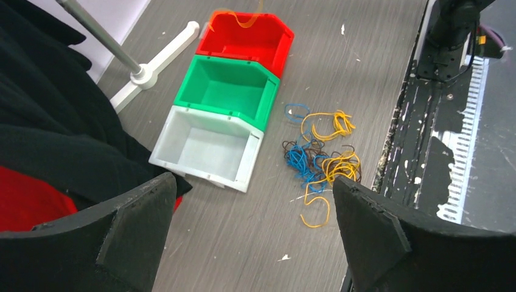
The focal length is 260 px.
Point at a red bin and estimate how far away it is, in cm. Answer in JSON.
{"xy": [258, 44], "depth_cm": 61.1}
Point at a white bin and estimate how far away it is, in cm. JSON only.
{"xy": [207, 148], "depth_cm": 54.8}
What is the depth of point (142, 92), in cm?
63.7
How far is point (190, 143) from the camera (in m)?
0.560
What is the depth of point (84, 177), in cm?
24.2
